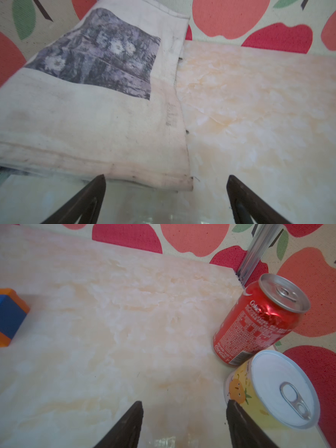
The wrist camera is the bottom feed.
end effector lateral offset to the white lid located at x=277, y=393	right by 9.7 cm
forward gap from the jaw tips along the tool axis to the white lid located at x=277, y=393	3.2 cm
